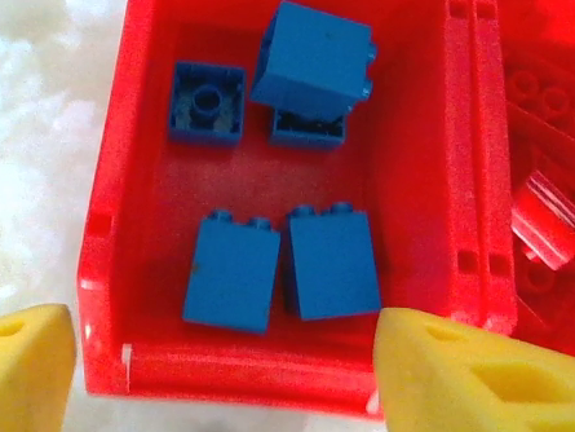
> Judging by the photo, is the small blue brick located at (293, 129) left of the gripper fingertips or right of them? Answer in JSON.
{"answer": "right"}
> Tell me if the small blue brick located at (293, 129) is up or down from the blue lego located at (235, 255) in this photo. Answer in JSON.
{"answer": "up"}
